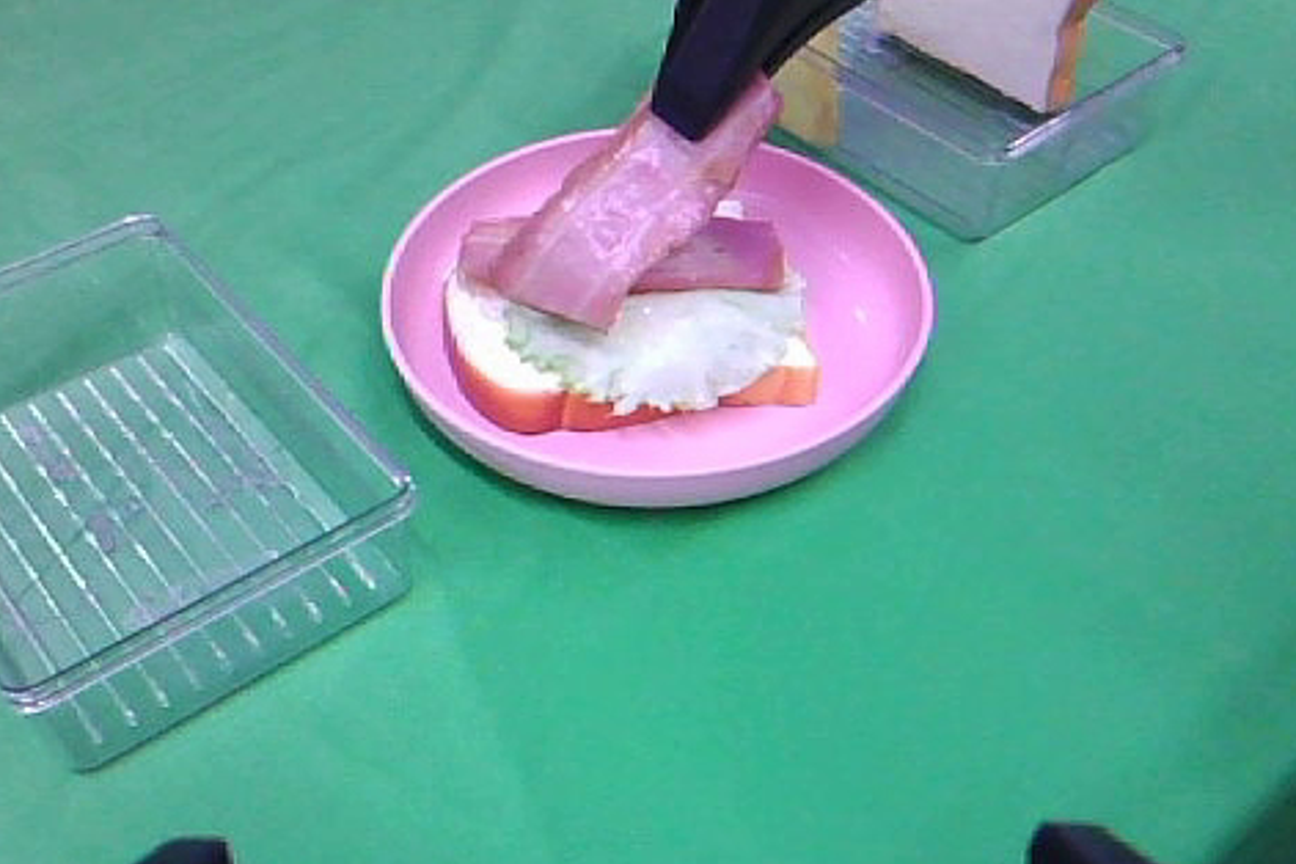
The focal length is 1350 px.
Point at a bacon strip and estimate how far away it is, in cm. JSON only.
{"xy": [650, 188], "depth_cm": 48.0}
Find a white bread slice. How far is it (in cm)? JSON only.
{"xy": [1005, 26], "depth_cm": 63.7}
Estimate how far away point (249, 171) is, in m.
0.62
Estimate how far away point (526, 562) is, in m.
0.47
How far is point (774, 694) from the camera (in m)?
0.43
